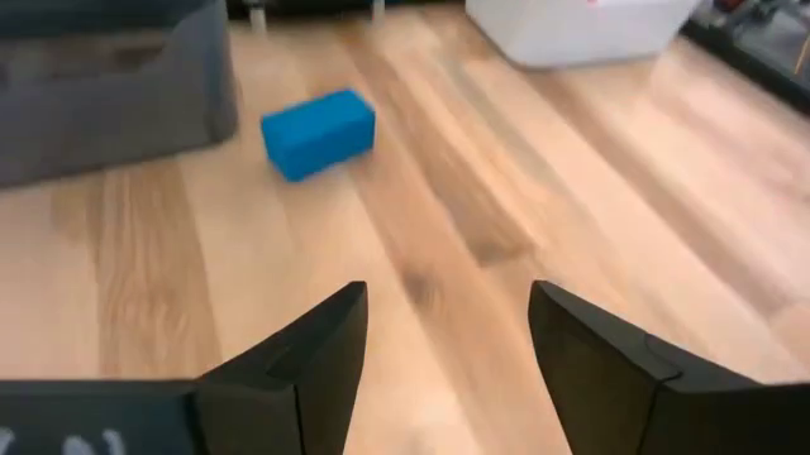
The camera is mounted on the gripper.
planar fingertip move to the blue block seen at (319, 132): Left: 6 cm and up: 3 cm
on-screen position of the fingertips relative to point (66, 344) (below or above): Above
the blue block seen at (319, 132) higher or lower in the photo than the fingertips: Higher
